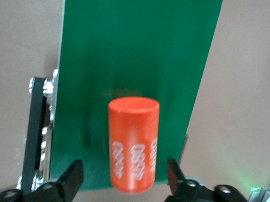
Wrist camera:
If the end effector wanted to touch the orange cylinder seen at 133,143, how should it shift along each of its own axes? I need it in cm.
Right 0.8 cm, up 3.0 cm and back 2.3 cm.
